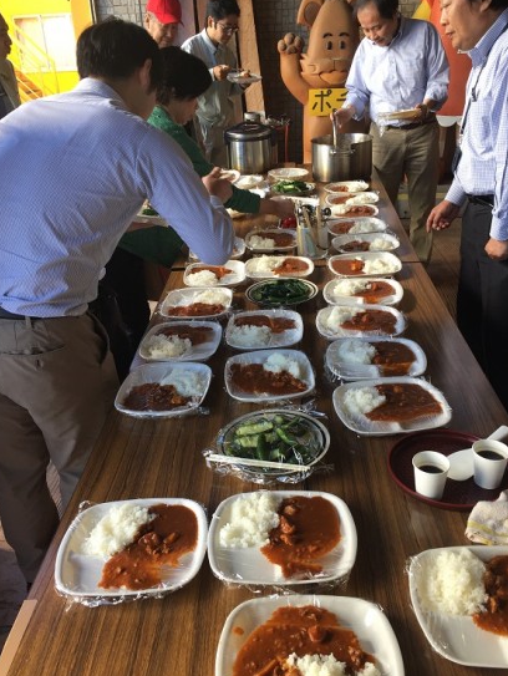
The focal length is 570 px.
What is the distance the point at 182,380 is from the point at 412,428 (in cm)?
72

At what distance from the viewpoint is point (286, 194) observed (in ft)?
12.1

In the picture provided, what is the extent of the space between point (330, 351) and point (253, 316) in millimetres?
431

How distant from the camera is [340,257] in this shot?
109 inches

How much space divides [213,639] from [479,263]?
210 cm

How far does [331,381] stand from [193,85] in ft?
5.12

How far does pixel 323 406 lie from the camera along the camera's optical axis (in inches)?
67.8

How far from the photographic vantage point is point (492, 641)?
101cm

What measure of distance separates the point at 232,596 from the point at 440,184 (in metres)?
6.60

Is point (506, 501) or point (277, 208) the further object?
point (277, 208)

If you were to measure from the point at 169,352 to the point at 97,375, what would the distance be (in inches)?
10.0

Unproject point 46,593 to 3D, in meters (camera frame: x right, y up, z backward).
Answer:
(-0.43, -0.53, -1.17)

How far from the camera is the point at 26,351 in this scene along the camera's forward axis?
5.71 ft

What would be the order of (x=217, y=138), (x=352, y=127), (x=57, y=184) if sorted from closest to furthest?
(x=57, y=184) < (x=217, y=138) < (x=352, y=127)

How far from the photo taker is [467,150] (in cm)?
244

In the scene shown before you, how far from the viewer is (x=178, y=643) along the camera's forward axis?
1051mm

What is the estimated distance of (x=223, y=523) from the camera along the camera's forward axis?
127 cm

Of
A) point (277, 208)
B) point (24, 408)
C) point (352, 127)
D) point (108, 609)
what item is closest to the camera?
point (108, 609)

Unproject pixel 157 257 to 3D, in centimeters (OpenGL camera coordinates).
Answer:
(-50, 42, -296)

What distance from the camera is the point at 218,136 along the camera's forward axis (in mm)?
5305

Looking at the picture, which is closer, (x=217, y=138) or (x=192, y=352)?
(x=192, y=352)

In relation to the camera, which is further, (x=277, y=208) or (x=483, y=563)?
(x=277, y=208)

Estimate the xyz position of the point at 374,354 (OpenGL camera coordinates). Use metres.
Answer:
(0.40, -0.05, -1.90)
